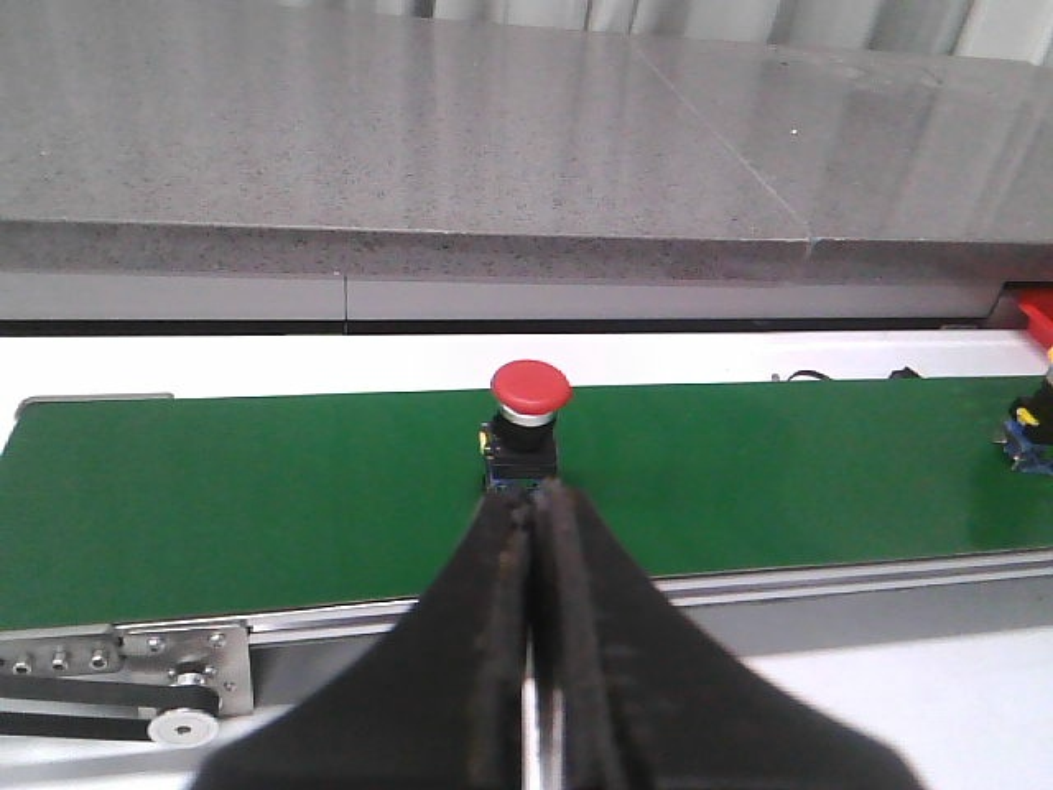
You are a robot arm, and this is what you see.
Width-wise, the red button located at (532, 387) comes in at 38 mm.
